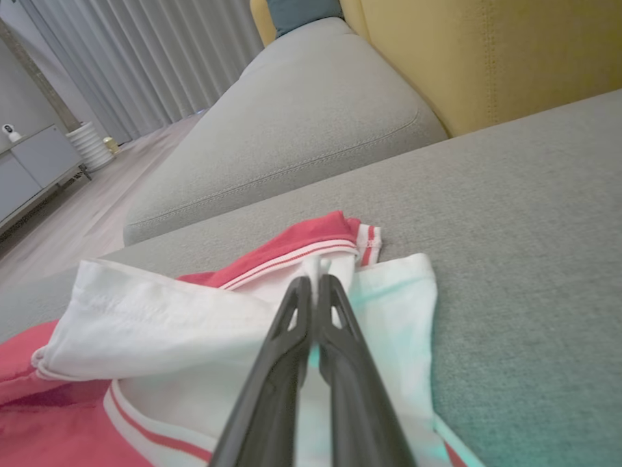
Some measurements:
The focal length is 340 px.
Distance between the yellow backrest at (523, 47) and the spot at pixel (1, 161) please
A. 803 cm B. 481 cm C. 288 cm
C. 288 cm
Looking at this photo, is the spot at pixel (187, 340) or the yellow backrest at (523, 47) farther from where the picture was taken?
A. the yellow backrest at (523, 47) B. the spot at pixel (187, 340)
A. the yellow backrest at (523, 47)
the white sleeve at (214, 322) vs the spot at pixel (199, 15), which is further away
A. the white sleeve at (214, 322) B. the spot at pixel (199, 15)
B. the spot at pixel (199, 15)
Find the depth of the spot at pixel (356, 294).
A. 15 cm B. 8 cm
A. 15 cm
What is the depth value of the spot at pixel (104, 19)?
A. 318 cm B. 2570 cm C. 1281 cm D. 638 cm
A. 318 cm
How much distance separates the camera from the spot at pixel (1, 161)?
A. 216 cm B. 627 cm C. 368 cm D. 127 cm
A. 216 cm
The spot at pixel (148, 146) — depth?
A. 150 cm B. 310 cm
B. 310 cm
